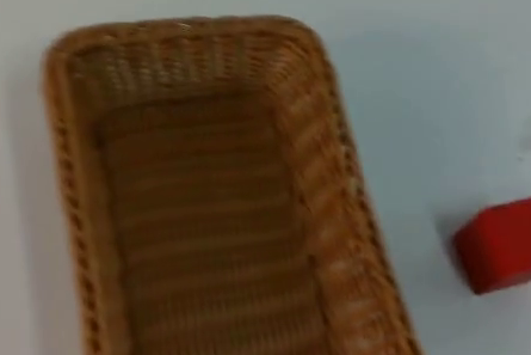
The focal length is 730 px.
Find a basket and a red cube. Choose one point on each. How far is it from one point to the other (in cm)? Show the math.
Basket: at (224, 236), depth ≈ 48.3 cm
Red cube: at (511, 243), depth ≈ 49.1 cm
Gap across the image ≈ 19.1 cm
Depth gap = 49.1 - 48.3 = 0.8 cm
Straight-line distance = √(gap across the image² + depth gap²) = √(19.1² + 0.8²) = 19.1 cm
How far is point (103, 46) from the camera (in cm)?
46.7
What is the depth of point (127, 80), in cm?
49.8
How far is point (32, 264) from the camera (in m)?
0.459
